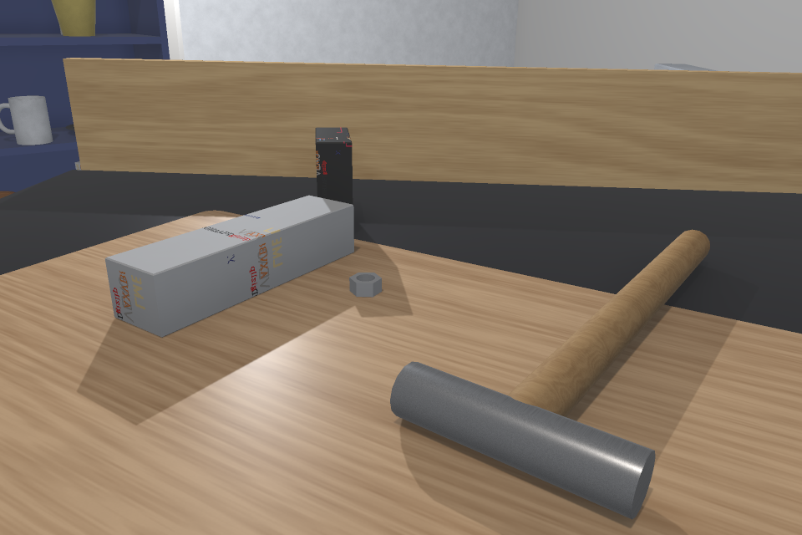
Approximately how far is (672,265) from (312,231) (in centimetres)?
25.0

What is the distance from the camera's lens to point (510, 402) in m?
0.271

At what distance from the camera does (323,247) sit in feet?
1.580

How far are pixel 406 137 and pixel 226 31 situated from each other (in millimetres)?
2754

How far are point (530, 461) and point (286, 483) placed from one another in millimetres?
98

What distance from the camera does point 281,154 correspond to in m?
0.786

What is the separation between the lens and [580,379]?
302 millimetres

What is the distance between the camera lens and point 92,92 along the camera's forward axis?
77.7cm

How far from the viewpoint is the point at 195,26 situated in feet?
10.118

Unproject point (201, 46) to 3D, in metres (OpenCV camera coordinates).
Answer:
(-0.965, -1.071, 3.130)

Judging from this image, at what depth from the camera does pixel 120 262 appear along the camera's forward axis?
378mm

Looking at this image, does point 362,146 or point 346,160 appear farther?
point 362,146

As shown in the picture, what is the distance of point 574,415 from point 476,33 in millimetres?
4139

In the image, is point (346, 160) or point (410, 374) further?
point (346, 160)

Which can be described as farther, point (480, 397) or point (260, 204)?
point (260, 204)

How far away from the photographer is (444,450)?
283mm

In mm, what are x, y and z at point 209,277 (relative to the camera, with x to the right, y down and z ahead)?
(-117, 6, 395)
